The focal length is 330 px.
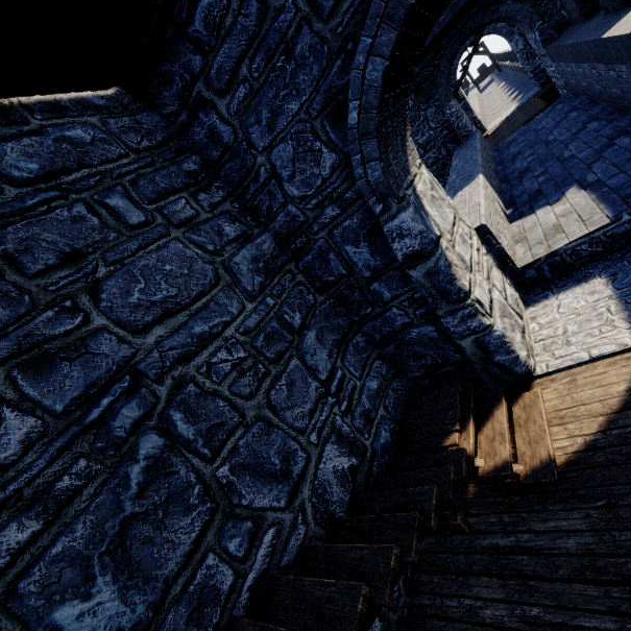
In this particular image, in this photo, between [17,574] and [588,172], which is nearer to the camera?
[17,574]

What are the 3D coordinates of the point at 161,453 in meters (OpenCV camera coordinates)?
(-1.16, 1.04, 2.50)

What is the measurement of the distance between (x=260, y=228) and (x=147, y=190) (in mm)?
1332

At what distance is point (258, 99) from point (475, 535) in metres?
5.12

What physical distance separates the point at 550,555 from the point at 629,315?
9.74 feet

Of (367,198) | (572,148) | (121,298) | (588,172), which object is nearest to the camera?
(121,298)

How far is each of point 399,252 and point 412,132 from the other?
12255 millimetres

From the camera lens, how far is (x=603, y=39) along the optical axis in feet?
19.6

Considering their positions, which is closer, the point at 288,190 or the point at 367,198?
the point at 367,198

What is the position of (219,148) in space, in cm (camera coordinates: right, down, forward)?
(-116, -202, 408)

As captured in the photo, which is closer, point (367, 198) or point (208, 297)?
point (208, 297)

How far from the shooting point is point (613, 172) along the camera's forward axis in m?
5.73

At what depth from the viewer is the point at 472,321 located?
13.0 ft

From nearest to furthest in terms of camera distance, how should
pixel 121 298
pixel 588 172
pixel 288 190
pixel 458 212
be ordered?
1. pixel 121 298
2. pixel 288 190
3. pixel 458 212
4. pixel 588 172

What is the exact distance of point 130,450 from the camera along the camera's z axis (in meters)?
2.38

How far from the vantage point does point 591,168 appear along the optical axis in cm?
641

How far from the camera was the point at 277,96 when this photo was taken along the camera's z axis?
3.55m

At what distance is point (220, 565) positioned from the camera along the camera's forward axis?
2421 millimetres

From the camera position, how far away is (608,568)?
2.52m

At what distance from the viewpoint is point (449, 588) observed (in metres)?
3.19

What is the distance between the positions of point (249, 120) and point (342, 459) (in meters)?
3.91

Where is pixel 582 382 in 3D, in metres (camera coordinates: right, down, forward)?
(3.06, 0.77, 3.80)

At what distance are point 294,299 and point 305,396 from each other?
4.14ft
